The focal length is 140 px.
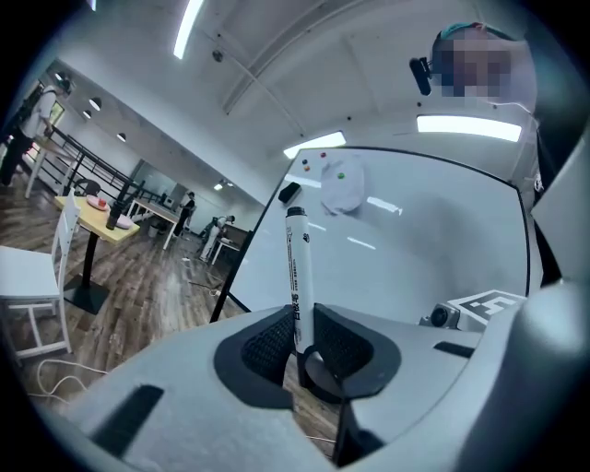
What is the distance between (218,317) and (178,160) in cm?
486.8

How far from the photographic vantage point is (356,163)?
1.785 feet

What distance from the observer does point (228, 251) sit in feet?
11.774

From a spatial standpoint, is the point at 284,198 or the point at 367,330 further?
the point at 284,198

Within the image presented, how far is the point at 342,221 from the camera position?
49.7 centimetres

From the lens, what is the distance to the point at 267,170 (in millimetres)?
3424

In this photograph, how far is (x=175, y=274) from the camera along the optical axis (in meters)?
1.861

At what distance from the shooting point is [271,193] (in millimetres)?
3649

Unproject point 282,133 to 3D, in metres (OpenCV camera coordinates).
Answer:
(-0.382, -2.152, 2.555)

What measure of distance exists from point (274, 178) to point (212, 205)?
2.375 metres

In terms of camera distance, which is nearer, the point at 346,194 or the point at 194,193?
the point at 346,194

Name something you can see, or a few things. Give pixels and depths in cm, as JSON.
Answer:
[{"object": "whiteboard marker", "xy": [295, 268], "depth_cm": 10.0}]

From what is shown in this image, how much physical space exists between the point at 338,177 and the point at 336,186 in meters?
0.051

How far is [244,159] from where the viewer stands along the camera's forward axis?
116.19 inches

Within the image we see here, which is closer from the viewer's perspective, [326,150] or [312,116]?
[326,150]

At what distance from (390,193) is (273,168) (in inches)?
140.13

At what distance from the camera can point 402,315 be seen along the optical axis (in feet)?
1.035

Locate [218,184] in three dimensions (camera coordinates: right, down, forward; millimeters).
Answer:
(-2763, -1671, 4117)
